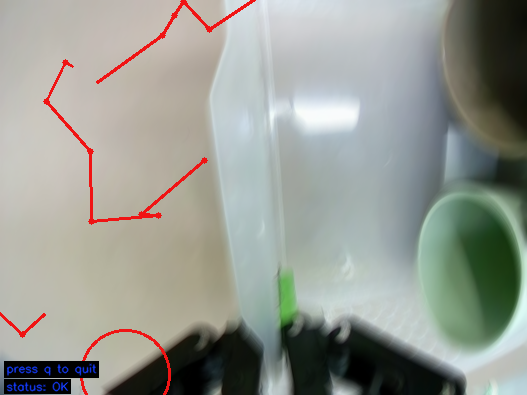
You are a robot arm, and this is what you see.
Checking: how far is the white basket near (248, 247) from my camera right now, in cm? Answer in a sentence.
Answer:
The estimated depth of the white basket near (248, 247) from the camera is 8.8 cm.
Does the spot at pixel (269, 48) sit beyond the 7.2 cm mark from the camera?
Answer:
yes
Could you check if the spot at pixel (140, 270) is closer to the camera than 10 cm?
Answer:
no
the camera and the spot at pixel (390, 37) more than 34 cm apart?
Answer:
no
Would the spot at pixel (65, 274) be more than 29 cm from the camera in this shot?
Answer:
no
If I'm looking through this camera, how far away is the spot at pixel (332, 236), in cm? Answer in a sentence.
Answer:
The camera is separated from the spot at pixel (332, 236) by 20.8 cm.
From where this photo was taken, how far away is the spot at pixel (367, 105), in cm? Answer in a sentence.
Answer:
The spot at pixel (367, 105) appears at a camera distance of 17.9 cm.
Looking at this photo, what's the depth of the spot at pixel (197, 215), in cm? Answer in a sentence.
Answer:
The spot at pixel (197, 215) is at a depth of 19.0 cm.
